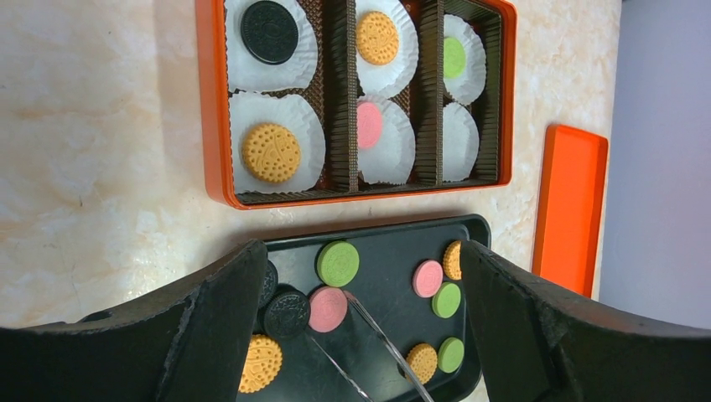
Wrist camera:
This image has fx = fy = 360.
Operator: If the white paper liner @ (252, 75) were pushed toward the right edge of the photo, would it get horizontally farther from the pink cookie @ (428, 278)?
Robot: no
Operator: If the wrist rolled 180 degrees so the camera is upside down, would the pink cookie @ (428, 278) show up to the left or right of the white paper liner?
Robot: left
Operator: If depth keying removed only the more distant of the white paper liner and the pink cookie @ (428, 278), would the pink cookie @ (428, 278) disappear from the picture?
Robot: yes
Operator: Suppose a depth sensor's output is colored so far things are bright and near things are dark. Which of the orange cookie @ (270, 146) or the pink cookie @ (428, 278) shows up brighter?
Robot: the pink cookie
